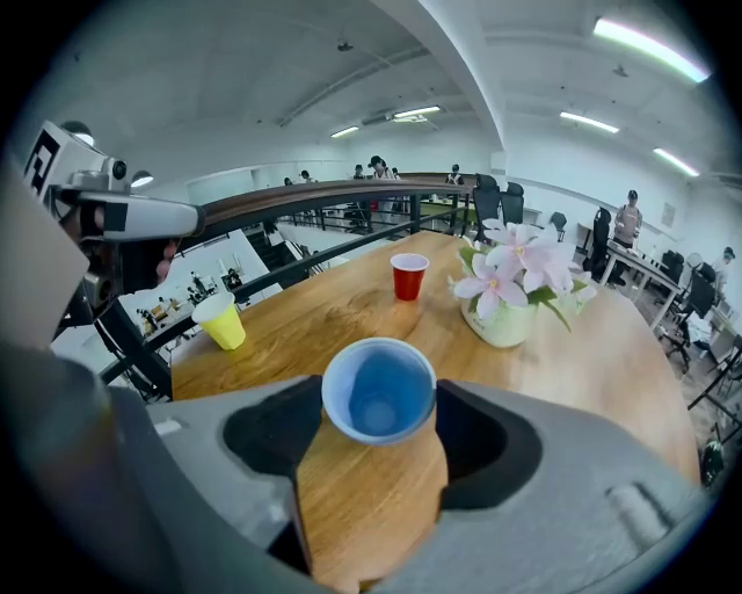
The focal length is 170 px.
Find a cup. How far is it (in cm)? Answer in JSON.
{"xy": [408, 281], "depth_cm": 33.2}
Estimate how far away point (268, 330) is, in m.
0.288
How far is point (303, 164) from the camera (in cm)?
491.9
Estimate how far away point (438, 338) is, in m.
0.277
